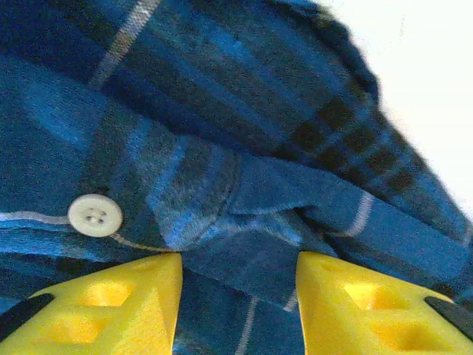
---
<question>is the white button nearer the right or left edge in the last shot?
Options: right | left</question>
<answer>left</answer>
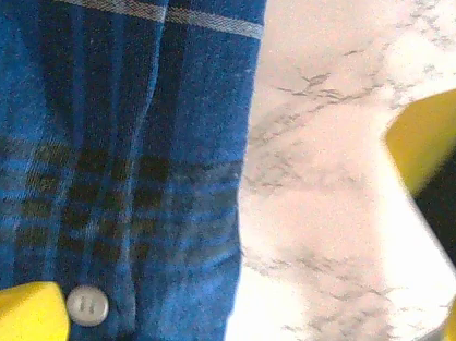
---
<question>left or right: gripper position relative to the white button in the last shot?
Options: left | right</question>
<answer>right</answer>
